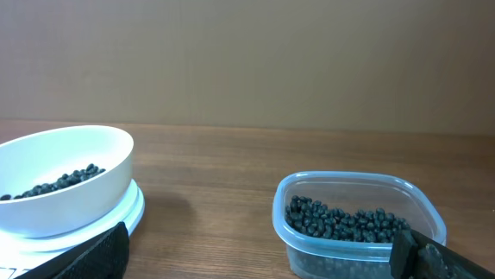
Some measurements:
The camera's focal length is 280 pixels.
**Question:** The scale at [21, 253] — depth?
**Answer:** Roughly 11.2 in.

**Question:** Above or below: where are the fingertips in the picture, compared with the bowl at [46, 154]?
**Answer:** Below.

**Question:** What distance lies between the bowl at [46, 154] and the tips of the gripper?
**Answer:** Roughly 15.5 in.

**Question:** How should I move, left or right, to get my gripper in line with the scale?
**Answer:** Left.

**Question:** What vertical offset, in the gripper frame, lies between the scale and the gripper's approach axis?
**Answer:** Down 6.1 in.

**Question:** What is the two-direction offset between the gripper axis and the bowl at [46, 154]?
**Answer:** Left 11.4 in, then down 3.9 in.

